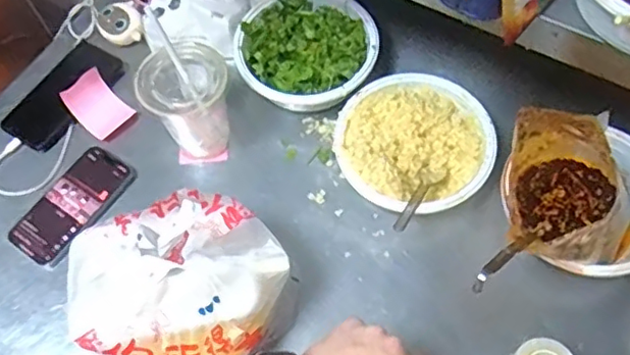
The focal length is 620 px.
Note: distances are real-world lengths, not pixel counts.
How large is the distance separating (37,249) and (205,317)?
265 millimetres

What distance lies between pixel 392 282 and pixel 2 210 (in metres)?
0.461

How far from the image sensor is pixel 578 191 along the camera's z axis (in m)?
0.656

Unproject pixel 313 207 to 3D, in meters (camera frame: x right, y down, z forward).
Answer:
(-0.002, 0.035, 0.714)

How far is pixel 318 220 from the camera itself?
708mm

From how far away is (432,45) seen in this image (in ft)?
2.584

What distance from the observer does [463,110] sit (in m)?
0.705

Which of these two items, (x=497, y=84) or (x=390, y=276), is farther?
(x=497, y=84)

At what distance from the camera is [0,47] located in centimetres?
201.5

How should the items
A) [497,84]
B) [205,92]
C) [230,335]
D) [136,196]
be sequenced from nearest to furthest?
[230,335], [205,92], [136,196], [497,84]

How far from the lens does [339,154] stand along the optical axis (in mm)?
673

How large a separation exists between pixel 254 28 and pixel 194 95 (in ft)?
0.514

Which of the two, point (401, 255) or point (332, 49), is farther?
point (332, 49)

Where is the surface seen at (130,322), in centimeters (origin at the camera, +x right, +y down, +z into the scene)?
(-15.9, 12.6, 53.8)

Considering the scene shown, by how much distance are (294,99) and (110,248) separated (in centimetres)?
28.4

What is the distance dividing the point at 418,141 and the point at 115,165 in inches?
14.06

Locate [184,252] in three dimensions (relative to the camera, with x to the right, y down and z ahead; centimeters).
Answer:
(-11.6, 6.6, 54.8)

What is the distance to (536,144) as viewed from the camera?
0.628 metres

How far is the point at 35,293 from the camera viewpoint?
679 mm

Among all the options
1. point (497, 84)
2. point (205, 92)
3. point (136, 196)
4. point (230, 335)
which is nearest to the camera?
point (230, 335)

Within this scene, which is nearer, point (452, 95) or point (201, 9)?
point (452, 95)

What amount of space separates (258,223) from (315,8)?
328 millimetres

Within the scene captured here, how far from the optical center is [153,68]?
26.12 inches
